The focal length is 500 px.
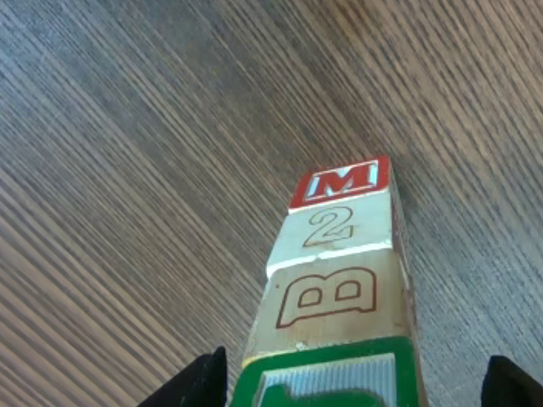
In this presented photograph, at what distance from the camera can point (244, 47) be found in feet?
0.52

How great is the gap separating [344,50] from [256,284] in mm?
93

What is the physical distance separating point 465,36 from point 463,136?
1.23 inches

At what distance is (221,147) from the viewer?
0.568 ft

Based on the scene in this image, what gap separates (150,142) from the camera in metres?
0.18

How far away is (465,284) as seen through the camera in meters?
0.18

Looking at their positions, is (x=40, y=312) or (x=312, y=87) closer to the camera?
(x=312, y=87)

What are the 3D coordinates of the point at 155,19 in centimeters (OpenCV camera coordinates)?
(-3.5, -5.7, 16.0)

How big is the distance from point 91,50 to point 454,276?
0.14m

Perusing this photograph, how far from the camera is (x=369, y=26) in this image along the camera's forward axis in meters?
0.15

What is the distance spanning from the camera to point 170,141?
0.578ft

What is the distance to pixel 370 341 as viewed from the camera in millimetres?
80

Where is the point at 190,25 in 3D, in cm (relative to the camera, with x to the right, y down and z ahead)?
(-2.4, -5.5, 15.8)

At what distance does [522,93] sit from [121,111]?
130mm

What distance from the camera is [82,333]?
22.2 cm

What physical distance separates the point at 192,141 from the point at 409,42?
0.257ft

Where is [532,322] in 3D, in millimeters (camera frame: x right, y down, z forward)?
(99, 46, 177)

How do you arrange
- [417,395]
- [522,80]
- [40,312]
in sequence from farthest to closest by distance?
[40,312], [522,80], [417,395]

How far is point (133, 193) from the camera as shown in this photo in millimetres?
188

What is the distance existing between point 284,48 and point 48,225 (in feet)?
0.37

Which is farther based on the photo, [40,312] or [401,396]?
[40,312]

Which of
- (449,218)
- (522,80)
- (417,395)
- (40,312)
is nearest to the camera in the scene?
(417,395)

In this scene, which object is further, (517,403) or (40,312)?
(40,312)
